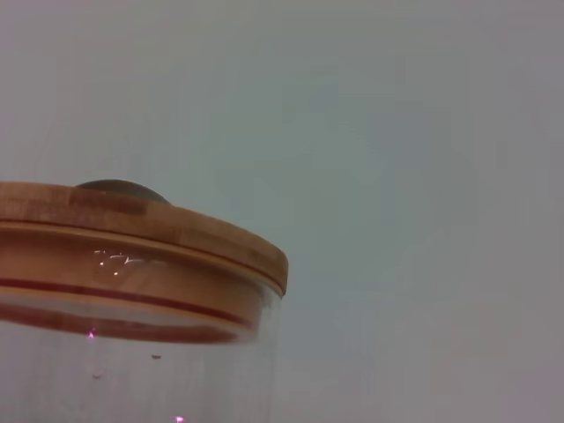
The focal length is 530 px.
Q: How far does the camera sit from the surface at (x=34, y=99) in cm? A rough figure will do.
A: 35
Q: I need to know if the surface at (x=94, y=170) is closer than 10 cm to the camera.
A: No
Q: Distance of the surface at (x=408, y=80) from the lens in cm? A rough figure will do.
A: 35
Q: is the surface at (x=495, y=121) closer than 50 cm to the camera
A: Yes
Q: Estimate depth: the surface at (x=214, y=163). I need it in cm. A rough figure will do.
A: 36
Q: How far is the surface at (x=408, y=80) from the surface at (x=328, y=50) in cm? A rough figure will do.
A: 6
